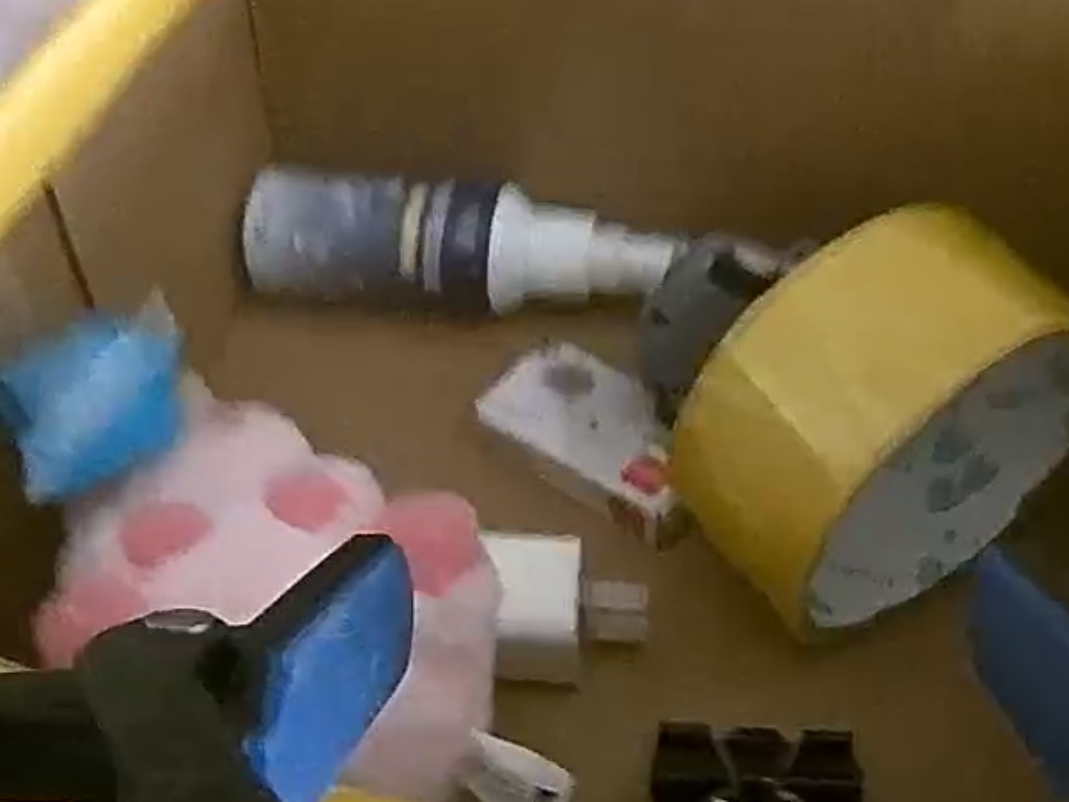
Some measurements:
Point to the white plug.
<539, 605>
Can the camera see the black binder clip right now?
yes
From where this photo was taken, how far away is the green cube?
I can't see the green cube here.
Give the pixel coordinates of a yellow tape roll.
<878, 412>
